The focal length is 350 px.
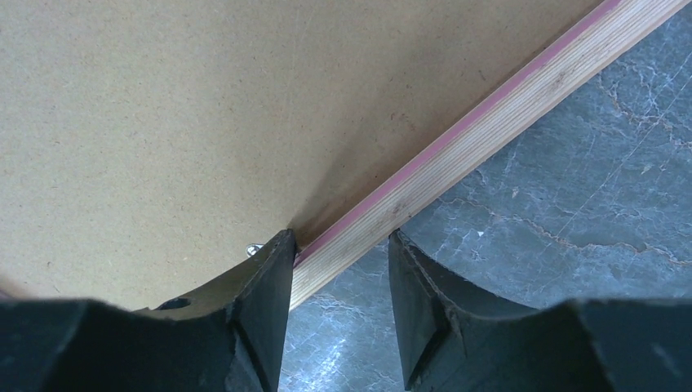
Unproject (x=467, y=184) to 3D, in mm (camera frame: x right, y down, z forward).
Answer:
(54, -5, 156)

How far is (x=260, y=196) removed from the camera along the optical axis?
147 mm

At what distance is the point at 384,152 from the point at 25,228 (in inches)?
6.13

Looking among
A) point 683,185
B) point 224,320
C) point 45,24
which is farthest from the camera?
point 683,185

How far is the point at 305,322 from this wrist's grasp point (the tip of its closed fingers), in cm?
6.4

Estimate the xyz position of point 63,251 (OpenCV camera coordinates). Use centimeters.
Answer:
(-12.5, 2.4, 15.5)

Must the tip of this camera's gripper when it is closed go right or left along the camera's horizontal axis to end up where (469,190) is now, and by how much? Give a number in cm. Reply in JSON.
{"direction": "right", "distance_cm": 5.7}

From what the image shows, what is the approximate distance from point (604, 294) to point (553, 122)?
103 mm

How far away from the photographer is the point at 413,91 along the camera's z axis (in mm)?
135

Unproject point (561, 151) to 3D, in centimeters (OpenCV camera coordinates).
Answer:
(9.3, -2.0, 15.0)

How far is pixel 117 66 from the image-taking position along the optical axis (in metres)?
0.124

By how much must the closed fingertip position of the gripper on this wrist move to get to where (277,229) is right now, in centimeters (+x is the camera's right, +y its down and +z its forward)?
(-2.7, -0.3, 0.4)

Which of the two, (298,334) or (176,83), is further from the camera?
(298,334)

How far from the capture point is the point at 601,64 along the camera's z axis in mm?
119

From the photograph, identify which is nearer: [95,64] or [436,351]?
[436,351]

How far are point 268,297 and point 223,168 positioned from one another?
65 mm

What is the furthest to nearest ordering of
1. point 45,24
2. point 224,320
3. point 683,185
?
point 683,185
point 45,24
point 224,320

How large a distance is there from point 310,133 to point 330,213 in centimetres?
3.5

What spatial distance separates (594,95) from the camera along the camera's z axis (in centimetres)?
14.1

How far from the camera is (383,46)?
0.422 ft

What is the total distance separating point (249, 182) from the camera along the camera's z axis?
0.144m

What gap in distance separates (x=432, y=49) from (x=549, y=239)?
4.21 inches

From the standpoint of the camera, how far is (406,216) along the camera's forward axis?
139 mm

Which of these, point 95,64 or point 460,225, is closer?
point 95,64

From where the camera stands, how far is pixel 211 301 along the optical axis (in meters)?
0.075

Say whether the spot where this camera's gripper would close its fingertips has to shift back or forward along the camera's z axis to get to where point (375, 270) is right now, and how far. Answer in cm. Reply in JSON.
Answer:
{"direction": "forward", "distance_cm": 2.4}

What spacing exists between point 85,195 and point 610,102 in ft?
0.717
